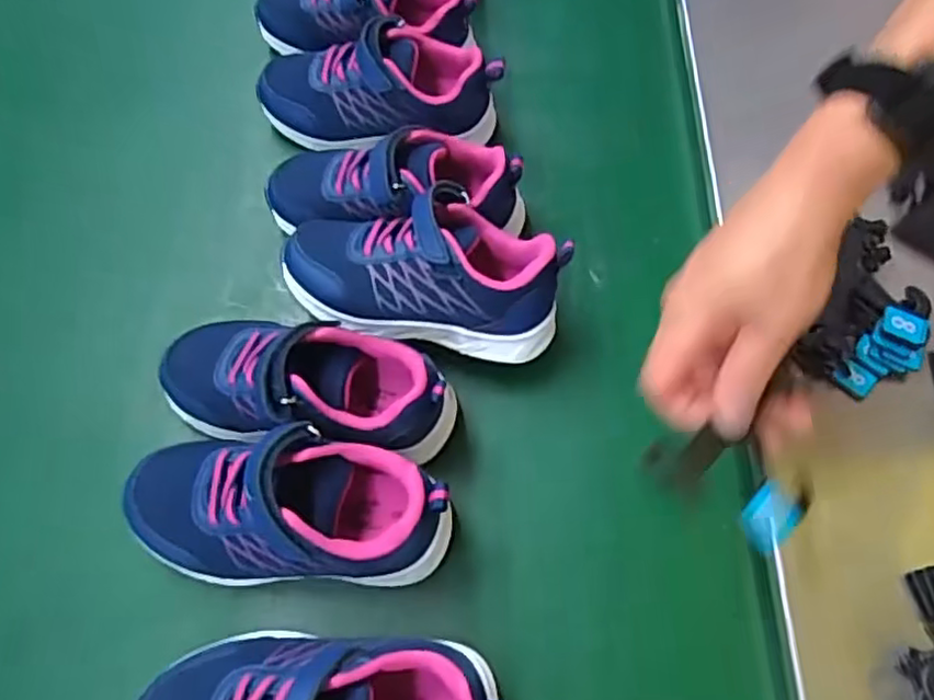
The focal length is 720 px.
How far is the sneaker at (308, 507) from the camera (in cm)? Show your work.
Edges: (121, 505), (452, 505)
True span across the view ≈ 17.4 cm
Span in pixels = 452 - 121 = 331 px
Depth = focal length × true span / span in pixels = 720 × 17.4 / 331 = 37.8 cm
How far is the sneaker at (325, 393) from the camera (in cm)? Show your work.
Edges: (158, 367), (457, 404)
True span across the view ≈ 17.1 cm
Span in pixels = √((457 - 158)² + (404 - 367)²) = 301 px
Depth = focal length × true span / span in pixels = 720 × 17.1 / 301 = 40.9 cm
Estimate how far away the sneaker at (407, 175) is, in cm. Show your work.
Edges: (267, 181), (519, 181)
True span across the view ≈ 16.6 cm
Span in pixels = 519 - 267 = 252 px
Depth = focal length × true span / span in pixels = 720 × 16.6 / 252 = 47.4 cm
